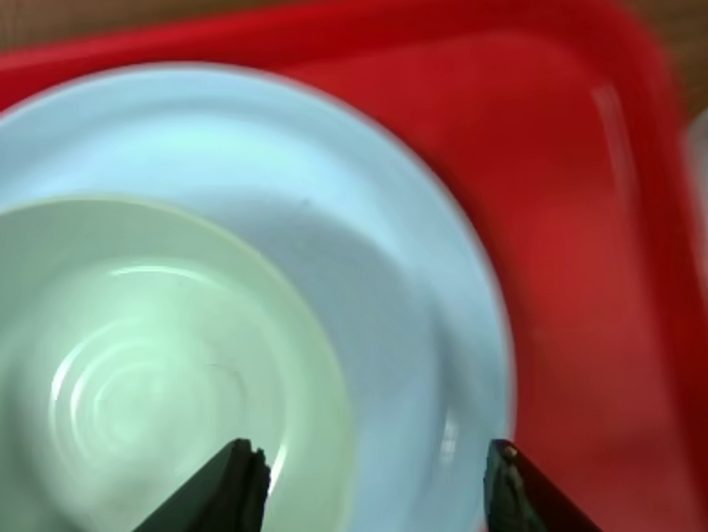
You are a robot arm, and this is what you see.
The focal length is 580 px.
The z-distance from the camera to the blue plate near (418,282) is 0.177 m.
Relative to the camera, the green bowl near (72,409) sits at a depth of 0.176 m.
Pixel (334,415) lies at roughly 0.178 m from the camera.
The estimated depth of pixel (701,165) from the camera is 0.191 m.
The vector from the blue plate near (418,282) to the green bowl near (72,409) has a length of 0.111 m.
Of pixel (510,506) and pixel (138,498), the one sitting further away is pixel (138,498).
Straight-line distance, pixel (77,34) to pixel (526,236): 0.161 m.
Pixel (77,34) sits 0.189 m from the camera.
